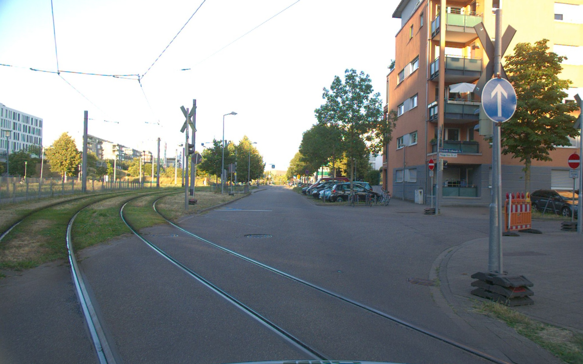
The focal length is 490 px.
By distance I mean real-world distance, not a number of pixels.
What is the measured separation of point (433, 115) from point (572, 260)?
81.4 feet

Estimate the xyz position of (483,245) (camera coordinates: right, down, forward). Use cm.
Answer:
(488, 164, 1277)

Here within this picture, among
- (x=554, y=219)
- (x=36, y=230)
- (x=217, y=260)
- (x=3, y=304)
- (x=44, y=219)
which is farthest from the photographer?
(x=554, y=219)

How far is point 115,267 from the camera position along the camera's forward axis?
27.6 feet

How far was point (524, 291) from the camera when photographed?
21.0 feet

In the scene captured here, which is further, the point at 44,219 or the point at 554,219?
the point at 554,219

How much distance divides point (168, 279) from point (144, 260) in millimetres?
1870

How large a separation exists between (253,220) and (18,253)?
30.8 feet

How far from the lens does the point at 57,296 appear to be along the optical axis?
20.8 ft

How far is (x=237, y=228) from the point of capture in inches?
597

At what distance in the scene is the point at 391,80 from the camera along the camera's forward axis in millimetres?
47417

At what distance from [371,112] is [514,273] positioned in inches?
962

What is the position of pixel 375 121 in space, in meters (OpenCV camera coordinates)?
(5.25, -3.68, 32.70)

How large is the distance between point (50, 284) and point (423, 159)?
32.2 meters

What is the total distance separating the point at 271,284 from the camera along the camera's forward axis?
7.26 m

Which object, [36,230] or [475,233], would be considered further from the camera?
[475,233]

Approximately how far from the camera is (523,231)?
692 inches

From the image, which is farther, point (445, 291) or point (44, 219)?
point (44, 219)

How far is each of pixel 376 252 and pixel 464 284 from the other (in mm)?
3535

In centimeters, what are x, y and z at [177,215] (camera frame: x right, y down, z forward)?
(-466, 136, 1926)

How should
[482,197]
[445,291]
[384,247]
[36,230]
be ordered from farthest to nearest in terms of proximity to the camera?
[482,197] → [36,230] → [384,247] → [445,291]

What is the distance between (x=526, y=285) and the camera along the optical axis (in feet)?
24.8

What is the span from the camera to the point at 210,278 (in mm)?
7627
